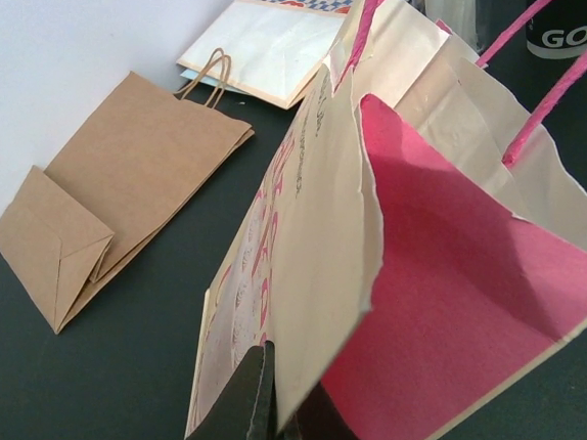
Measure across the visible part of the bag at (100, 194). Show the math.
Real size ≈ 30.2 cm
Opposite edges: (18, 277), (193, 102)
Apparent size = √((193 − 18)² + (277 − 102)²) = 247 px
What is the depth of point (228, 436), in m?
0.056
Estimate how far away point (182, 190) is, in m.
0.455
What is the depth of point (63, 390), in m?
0.354
